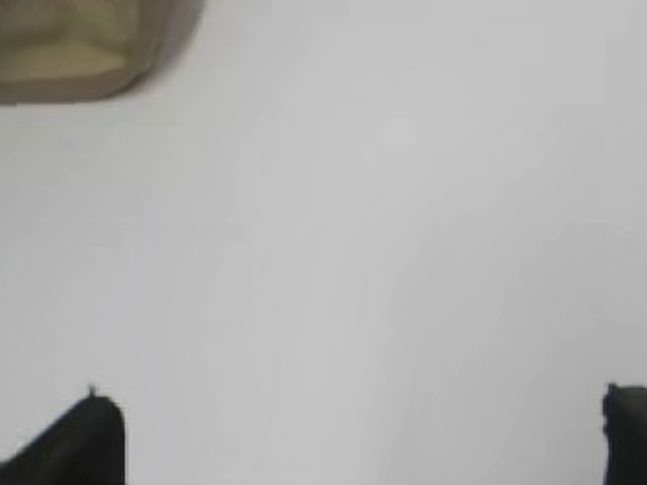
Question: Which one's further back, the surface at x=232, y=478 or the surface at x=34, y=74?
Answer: The surface at x=34, y=74.

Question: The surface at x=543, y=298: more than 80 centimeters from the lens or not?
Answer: No.

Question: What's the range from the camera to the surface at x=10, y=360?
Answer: 35.7 centimeters.

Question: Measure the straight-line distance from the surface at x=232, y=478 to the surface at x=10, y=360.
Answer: 10.3 centimeters.

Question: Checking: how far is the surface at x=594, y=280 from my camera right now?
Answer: 33.4 centimeters.

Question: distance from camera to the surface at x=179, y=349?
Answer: 34.8 centimeters.

